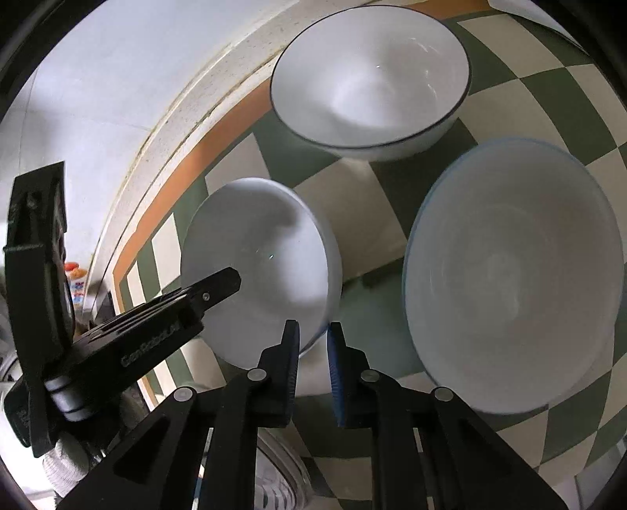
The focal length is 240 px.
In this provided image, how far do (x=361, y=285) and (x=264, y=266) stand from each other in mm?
65

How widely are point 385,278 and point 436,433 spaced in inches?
4.12

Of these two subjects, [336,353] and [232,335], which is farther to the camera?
[232,335]

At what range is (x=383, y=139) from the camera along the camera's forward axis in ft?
0.452

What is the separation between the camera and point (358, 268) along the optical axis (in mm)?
154

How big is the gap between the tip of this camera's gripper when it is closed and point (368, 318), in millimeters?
43

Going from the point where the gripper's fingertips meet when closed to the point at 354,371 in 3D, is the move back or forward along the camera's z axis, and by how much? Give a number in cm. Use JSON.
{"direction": "back", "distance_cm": 4.9}

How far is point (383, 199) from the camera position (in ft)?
0.470

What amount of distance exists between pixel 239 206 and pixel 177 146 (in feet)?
0.633

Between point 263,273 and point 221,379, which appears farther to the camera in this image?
point 221,379

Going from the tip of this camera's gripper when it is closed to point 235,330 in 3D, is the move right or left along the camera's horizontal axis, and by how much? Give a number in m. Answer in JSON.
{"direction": "left", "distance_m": 0.051}

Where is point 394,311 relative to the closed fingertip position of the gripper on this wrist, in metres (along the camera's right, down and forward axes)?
(0.050, -0.008, 0.016)

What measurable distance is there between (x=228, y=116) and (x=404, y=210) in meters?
0.195

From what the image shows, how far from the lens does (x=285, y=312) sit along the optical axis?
16.0 cm

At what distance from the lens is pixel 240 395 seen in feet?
0.212

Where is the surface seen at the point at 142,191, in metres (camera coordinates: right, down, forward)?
(-0.249, -0.111, 0.282)

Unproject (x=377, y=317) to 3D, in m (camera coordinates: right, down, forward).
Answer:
(0.042, 0.033, 0.150)

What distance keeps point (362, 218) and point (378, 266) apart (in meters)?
0.032

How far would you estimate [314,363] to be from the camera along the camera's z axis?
0.573 feet

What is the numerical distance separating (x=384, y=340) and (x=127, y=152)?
1.126 feet

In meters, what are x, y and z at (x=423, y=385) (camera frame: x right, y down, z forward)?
(0.075, 0.079, 0.136)

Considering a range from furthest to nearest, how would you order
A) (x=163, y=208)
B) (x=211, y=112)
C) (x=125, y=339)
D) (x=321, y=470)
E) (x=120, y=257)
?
(x=120, y=257) > (x=163, y=208) > (x=211, y=112) > (x=321, y=470) > (x=125, y=339)

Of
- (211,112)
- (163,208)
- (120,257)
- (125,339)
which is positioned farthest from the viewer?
(120,257)

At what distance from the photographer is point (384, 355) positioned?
149 mm

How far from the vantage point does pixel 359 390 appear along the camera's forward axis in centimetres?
7.1

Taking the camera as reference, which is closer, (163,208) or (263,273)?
(263,273)

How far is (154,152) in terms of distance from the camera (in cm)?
22.9
